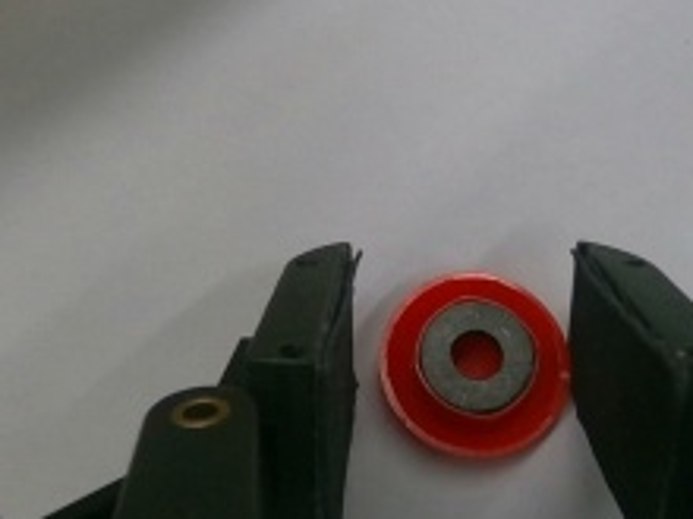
(1) The red washer at x=474, y=363 closer than the point at x=212, y=407?
Solution: Nope
(2) So how far away from us is the point at x=165, y=95 in this picture (centimetres)? Leave out the unit.
Solution: 13.7
(3) What depth does the camera see the point at x=228, y=136 at (centimetres)? Leave out the unit.
Solution: 13.2
(4) what's the real distance the point at x=165, y=95 to the red washer at x=474, y=363
Use centimetres. Leave out the unit.
Solution: 8.0
